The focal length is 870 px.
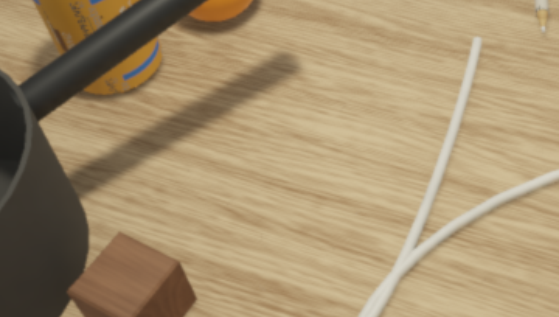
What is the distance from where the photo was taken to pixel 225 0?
598mm

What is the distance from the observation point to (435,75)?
56.5cm

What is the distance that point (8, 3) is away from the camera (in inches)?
26.91

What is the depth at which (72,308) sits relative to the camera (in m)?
0.50

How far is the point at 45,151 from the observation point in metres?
0.47

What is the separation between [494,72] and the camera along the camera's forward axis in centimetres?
55.9

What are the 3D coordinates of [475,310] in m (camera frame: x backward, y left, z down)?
(-0.455, -0.105, 0.081)

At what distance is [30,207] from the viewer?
0.45 meters

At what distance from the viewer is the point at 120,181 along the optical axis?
0.55 metres

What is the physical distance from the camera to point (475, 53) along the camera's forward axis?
56.4 centimetres
